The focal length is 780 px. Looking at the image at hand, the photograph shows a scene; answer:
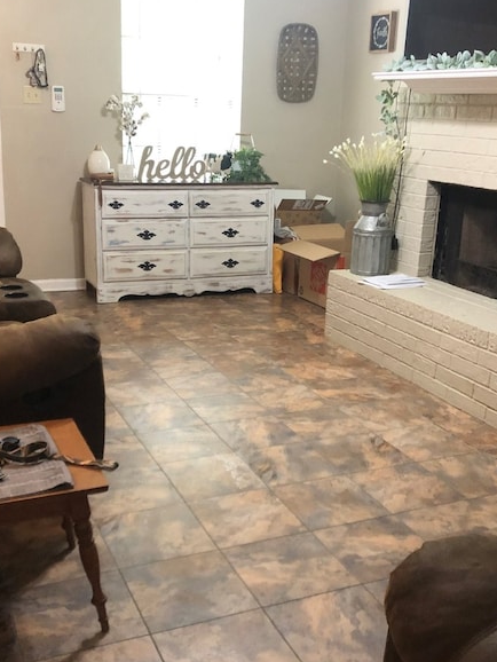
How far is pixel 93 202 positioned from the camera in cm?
501

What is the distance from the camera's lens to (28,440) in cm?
198

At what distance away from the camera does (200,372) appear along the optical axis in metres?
3.82

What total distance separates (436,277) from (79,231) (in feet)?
8.15

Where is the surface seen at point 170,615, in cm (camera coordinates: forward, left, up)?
(198, 20, -73)

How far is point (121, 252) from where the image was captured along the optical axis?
5.07 meters

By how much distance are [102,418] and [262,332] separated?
7.42 feet

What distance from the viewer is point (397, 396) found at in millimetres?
3600

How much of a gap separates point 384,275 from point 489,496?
1.92 meters

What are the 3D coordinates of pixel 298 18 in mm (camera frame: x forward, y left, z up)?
(5644, -359, 2251)

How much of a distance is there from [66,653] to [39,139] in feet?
13.1

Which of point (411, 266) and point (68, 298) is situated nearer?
point (411, 266)

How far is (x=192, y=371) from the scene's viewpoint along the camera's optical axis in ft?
12.6

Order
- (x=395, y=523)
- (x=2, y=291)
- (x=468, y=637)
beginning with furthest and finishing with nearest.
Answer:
(x=2, y=291)
(x=395, y=523)
(x=468, y=637)

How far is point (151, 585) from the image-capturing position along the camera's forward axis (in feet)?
6.88

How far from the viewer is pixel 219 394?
353cm

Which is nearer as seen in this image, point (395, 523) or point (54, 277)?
point (395, 523)

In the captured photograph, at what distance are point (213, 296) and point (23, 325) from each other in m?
3.24

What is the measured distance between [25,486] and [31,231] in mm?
3783

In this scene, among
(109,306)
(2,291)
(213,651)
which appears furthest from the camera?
(109,306)

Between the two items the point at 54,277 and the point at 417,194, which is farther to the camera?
the point at 54,277

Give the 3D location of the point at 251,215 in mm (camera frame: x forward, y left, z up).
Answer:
(5328, -19, 787)

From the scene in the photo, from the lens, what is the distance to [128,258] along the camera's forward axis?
5.10 m
